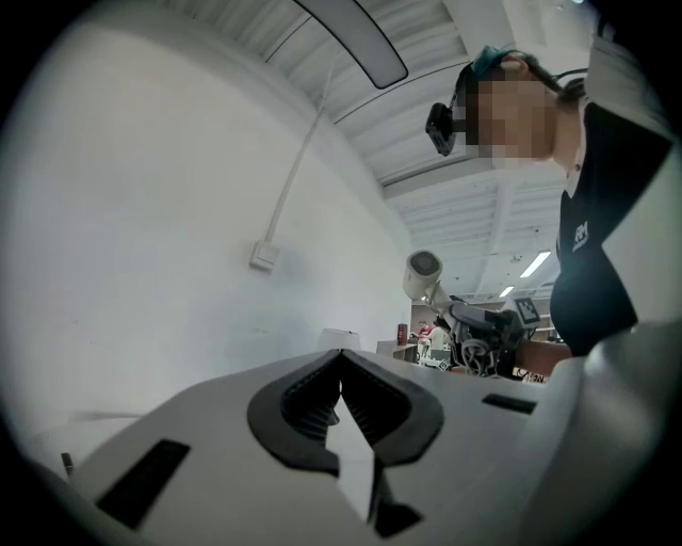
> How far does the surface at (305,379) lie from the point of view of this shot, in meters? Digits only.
0.072
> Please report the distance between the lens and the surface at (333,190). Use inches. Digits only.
36.4
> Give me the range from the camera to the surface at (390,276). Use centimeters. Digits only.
149.0
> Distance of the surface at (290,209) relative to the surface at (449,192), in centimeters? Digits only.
172.3
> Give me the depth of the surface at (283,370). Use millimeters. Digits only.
79
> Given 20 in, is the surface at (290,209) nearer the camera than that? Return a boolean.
False
